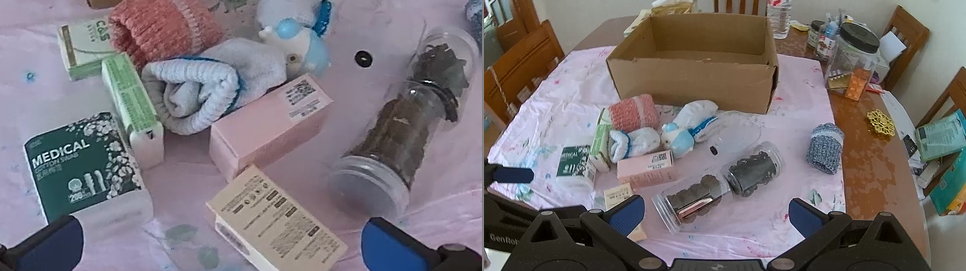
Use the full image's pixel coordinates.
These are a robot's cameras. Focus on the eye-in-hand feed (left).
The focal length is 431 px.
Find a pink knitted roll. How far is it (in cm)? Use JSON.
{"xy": [165, 18], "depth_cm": 29.4}
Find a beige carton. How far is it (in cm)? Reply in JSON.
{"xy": [277, 238], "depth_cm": 23.3}
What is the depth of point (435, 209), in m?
0.272
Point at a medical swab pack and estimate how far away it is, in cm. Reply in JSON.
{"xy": [88, 175], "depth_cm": 23.0}
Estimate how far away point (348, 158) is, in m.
0.249
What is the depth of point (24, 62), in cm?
32.2
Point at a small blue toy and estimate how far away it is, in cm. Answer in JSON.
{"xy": [299, 45], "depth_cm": 28.8}
